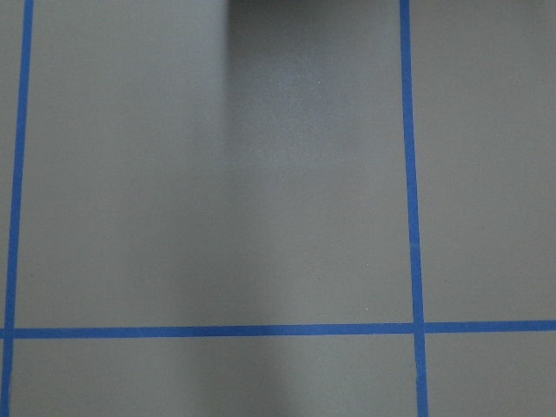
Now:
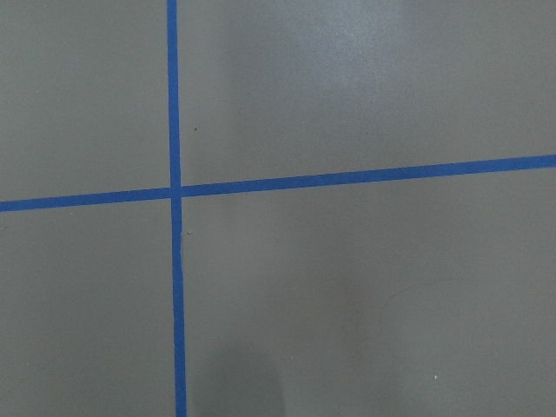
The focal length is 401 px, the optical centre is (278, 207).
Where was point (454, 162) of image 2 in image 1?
[255, 322]
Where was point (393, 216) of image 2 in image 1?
[200, 367]
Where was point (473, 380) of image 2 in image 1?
out of view
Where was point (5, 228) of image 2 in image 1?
out of view
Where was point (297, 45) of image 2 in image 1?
[131, 204]
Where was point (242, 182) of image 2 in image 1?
[71, 327]
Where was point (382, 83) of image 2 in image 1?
[201, 246]
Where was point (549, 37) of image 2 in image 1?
[339, 220]
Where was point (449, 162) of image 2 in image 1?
[251, 321]
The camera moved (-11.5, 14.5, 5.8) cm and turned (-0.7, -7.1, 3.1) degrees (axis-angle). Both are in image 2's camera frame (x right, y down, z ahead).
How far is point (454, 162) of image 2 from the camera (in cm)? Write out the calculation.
Same point in image 1: (255, 322)
Lens distortion: small
With the camera's turn undone = (255, 322) rotated by (0.7, 7.1, -3.1) degrees = (311, 317)
Disparity in y = 317 - 162 = 155 px
Pixels from centre = 317 - 207 = 110 px
Depth = (focal length * move down - pixels from centre * move ahead) / disparity = (401 * 14.5 - 110 * 5.8) / 155 = (5814.5 - 638) / 155 = 5176.5 / 155 = 33.4 cm
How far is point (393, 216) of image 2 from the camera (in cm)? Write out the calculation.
Same point in image 1: (200, 367)
Lens distortion: small
With the camera's turn undone = (200, 367) rotated by (0.7, 7.1, -3.1) degrees = (259, 362)
Disparity in y = 362 - 216 = 146 px
Pixels from centre = 362 - 207 = 155 px
Depth = (focal length * move down - pixels from centre * move ahead) / disparity = (401 * 14.5 - 155 * 5.8) / 146 = (5814.5 - 899) / 146 = 4915.5 / 146 = 33.7 cm
